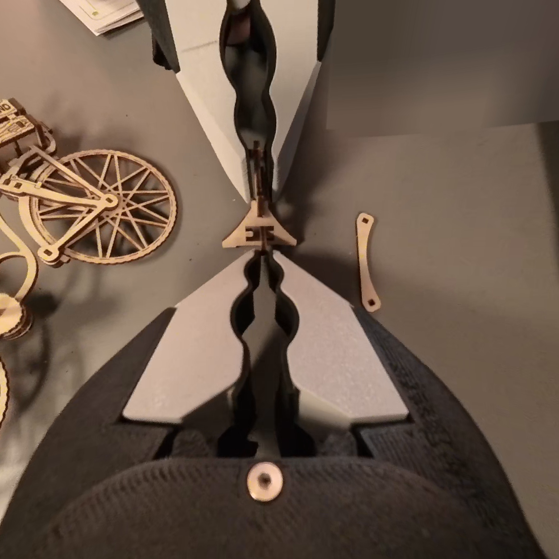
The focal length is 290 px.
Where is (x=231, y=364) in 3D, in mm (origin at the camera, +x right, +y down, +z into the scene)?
(-13, 22, 76)

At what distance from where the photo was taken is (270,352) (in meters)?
0.144

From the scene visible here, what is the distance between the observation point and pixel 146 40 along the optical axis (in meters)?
0.199

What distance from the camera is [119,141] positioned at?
173 mm

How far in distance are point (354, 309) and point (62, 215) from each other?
0.142m

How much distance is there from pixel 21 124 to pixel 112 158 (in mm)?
43

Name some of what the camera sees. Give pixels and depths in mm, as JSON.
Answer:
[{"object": "small wooden sub-assembly", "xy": [248, 236], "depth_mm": 154}, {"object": "loose curved wooden link", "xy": [366, 262], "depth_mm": 162}, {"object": "wooden bicycle model", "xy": [101, 209], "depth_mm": 142}]

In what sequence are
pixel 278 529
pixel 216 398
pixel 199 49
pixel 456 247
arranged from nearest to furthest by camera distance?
pixel 278 529 < pixel 216 398 < pixel 199 49 < pixel 456 247

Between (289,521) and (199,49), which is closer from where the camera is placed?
(289,521)

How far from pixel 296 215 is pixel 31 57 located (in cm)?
20.3

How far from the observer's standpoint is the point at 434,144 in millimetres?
193

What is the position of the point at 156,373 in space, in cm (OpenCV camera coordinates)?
(-3.1, 2.4, 7.2)

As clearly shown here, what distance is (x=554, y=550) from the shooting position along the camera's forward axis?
0.426 feet

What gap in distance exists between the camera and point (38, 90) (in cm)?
17.9

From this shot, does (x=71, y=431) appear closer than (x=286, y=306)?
Yes

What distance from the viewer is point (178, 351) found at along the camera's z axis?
7.9 centimetres

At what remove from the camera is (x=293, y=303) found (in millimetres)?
99

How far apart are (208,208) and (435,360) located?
145mm
